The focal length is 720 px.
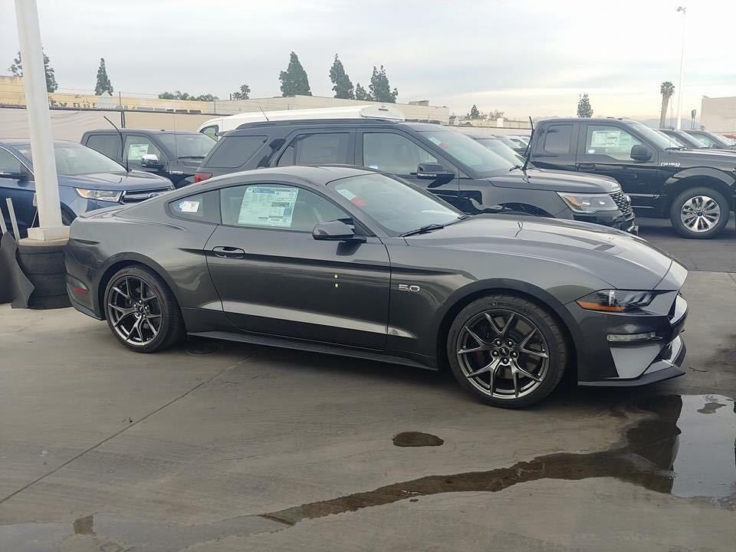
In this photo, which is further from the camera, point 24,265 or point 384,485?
point 24,265

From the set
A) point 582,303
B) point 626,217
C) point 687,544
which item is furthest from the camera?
point 626,217

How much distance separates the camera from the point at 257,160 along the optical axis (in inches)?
328

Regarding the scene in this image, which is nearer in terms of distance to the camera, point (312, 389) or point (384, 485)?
point (384, 485)

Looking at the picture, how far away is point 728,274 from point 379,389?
5627 mm

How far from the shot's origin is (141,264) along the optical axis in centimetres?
574

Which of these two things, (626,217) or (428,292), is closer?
(428,292)

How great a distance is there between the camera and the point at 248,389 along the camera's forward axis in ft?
16.5

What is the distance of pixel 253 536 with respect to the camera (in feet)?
10.4

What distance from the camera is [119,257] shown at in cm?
577

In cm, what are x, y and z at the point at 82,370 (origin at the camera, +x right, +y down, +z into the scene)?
(-217, 72, 549)

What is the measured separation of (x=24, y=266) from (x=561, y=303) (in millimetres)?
5587

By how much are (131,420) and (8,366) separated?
1716mm

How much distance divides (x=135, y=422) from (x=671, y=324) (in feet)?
10.9

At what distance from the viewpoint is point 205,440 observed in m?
4.18

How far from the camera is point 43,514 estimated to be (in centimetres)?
340

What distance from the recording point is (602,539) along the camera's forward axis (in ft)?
10.1

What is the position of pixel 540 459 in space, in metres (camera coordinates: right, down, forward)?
(0.92, 0.98, 3.86)

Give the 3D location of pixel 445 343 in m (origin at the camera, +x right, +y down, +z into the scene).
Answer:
(0.51, 0.45, 4.75)

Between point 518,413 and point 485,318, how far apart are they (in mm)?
622

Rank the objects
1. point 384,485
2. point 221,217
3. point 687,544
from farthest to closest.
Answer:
point 221,217
point 384,485
point 687,544

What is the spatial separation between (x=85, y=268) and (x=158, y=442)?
2.40 meters

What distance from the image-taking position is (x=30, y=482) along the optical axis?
3.71 m
